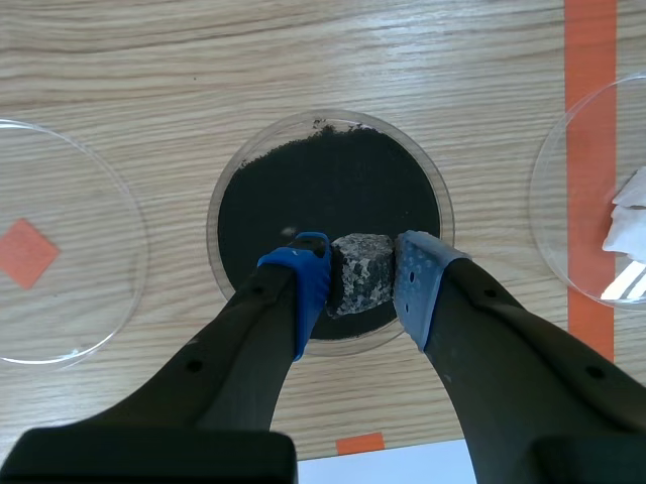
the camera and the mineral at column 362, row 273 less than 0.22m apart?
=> yep
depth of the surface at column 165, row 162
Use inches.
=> 6.1in
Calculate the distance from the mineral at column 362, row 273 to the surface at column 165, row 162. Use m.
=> 0.089m
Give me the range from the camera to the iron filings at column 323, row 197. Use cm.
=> 15.8cm
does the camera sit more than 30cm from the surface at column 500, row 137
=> nope
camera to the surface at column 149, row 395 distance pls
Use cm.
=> 7.0cm
